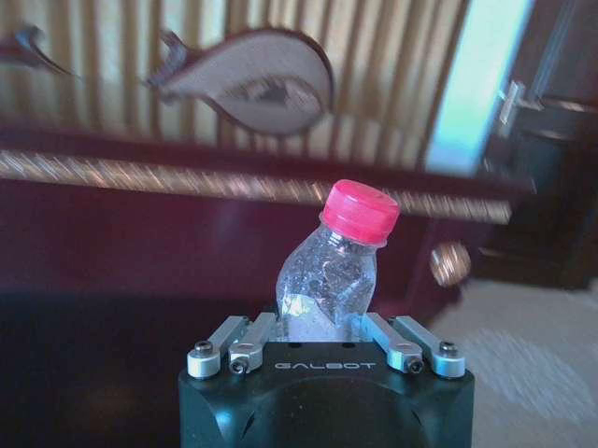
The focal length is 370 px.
Depth to the point at (251,89), please.
1: 1.55 meters
2: 4.11 meters
3: 2.53 meters
4: 6.68 meters
-> 1
distance from camera to the point at (527,283)?
1: 1.35 meters
2: 2.00 meters
-> 2
Find the depth of the point at (434,123).
1: 1.30 meters
2: 0.33 meters
3: 0.66 meters
4: 2.58 meters
-> 4
